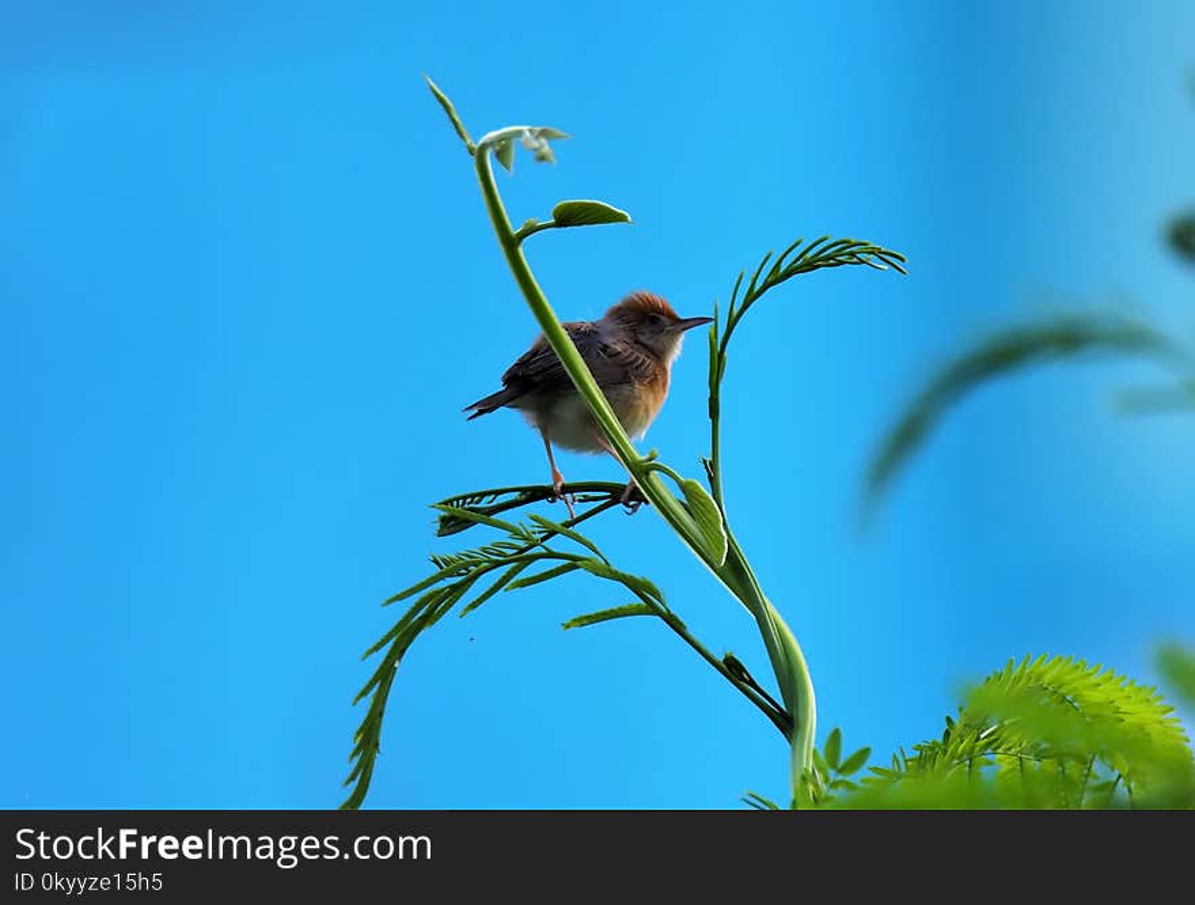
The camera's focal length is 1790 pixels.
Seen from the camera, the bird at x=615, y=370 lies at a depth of 62.4 centimetres.
